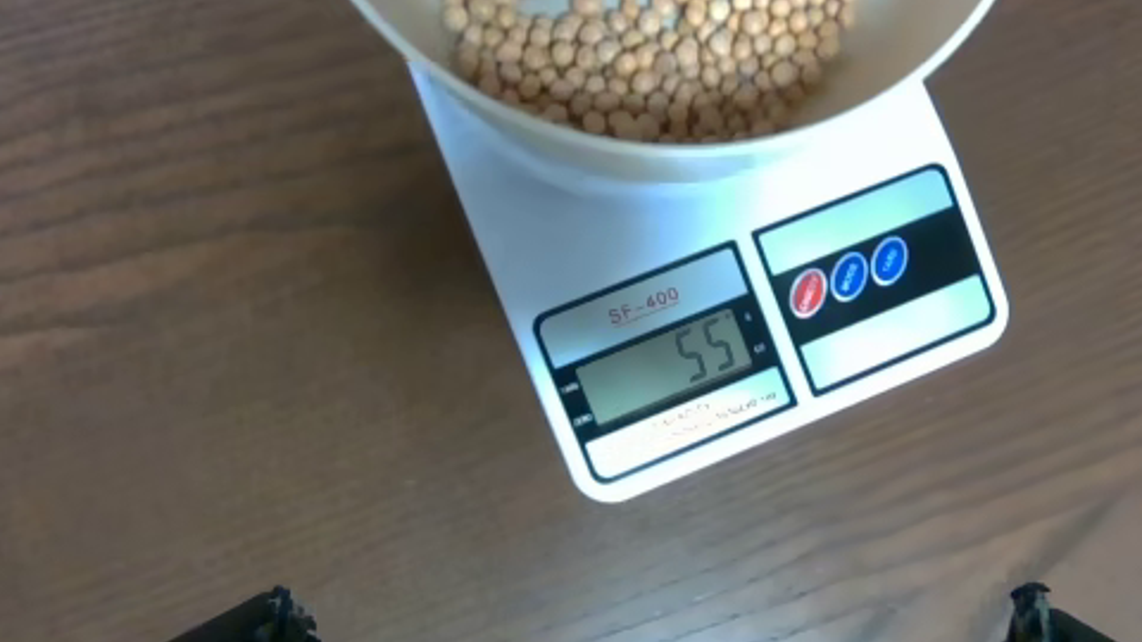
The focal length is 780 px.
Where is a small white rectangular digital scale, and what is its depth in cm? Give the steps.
Pixel: (724, 305)
Edges: (500, 293), (938, 120)
Apparent size = √((938 − 500)² + (293 − 120)²) = 471 px
Physical size ≈ 15.2 cm
Depth = focal length × physical size ÷ apparent size = 780 × 15.2 ÷ 471 = 25.2 cm
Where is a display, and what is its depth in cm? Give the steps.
Pixel: (688, 355)
Edges: (587, 395), (741, 337)
Apparent size = √((741 − 587)² + (395 − 337)²) = 165 px
Physical size ≈ 5.2 cm
Depth = focal length × physical size ÷ apparent size = 780 × 5.2 ÷ 165 = 24.6 cm
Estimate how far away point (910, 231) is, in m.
0.251
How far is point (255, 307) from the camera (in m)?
0.251
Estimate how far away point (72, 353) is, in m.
0.245
